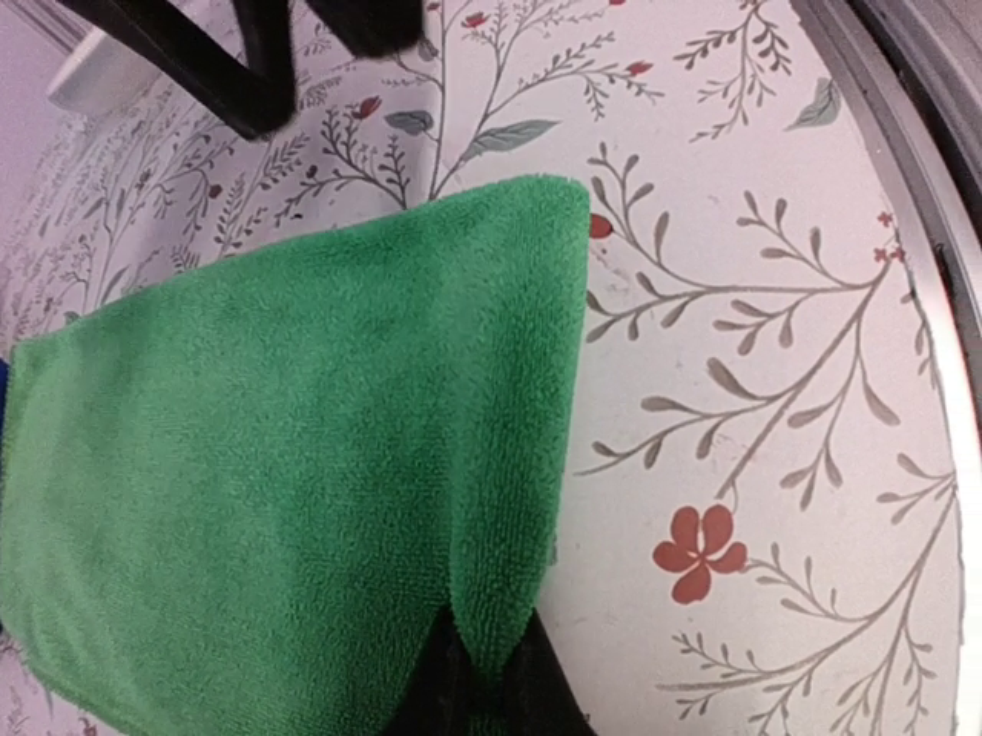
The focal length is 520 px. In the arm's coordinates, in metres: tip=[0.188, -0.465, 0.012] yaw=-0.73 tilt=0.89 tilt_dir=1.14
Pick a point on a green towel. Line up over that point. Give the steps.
Green towel: at (295, 448)
Where the gripper would land: (488, 625)
Offset right in the image: about -0.046 m
Offset up in the image: about 0.038 m
Image right, in the arm's axes = (cos(yaw), sin(yaw)) = (cos(-0.73), sin(-0.73)) = (0.745, -0.667)
Image up, in the arm's axes = (-sin(yaw), cos(yaw)) = (0.667, 0.745)
Move = offset right * image right + offset up * image up = -0.046 * (0.745, -0.667) + 0.038 * (0.667, 0.745) = (-0.009, 0.059) m
Goal = tip + move = (0.188, -0.465) + (-0.009, 0.059) = (0.179, -0.406) m
Length of the move = sqrt((-0.009)^2 + 0.059^2) = 0.060 m
Lined up to begin with (within 0.02 m)? 0.060 >= 0.02, so no
